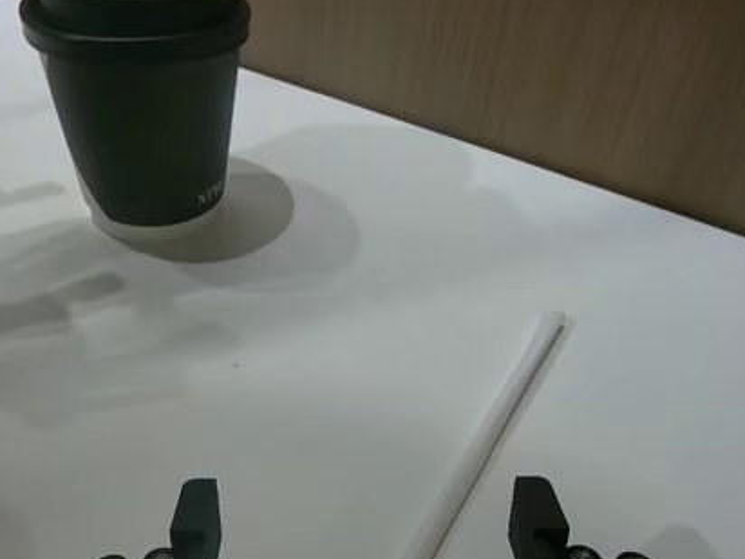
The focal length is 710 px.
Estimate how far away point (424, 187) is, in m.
0.378
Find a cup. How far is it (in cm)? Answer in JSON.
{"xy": [134, 22], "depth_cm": 25.0}
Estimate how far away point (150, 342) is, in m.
0.278
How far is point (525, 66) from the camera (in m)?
0.380
